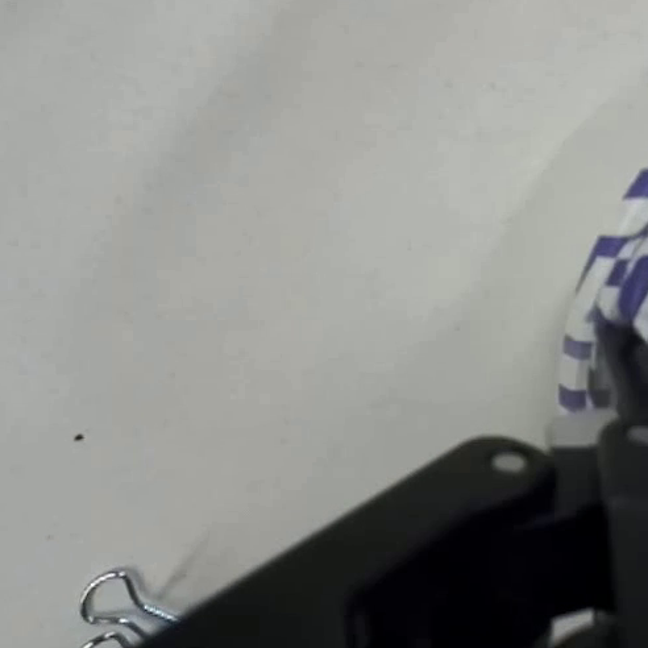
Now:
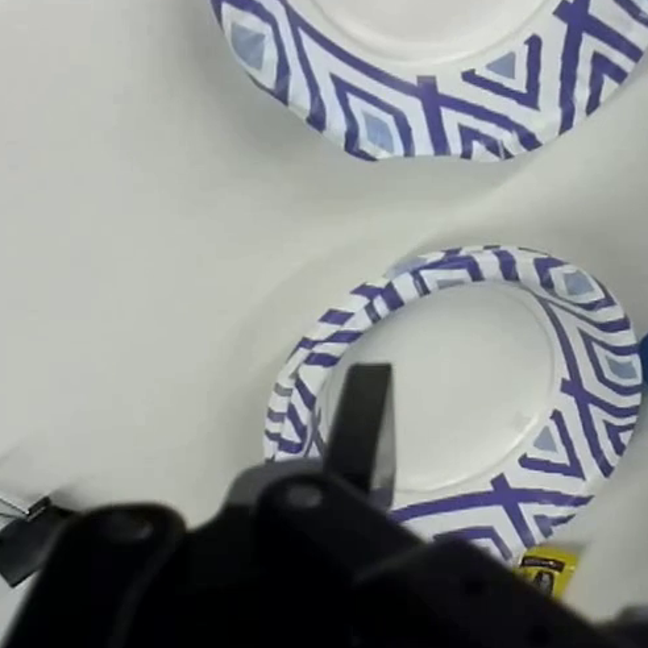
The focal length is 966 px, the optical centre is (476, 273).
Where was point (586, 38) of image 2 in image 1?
out of view
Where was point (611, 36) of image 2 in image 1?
out of view
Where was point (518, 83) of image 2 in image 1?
out of view
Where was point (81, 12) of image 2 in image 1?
out of view
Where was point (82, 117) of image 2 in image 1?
out of view
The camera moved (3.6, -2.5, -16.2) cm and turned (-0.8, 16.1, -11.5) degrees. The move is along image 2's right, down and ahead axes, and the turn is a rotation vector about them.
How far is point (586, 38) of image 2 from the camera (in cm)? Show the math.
In image 1: out of view, so can't triangulate
Depth ≈ 34.4 cm
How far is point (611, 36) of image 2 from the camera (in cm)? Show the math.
In image 1: out of view, so can't triangulate
Depth ≈ 34.2 cm
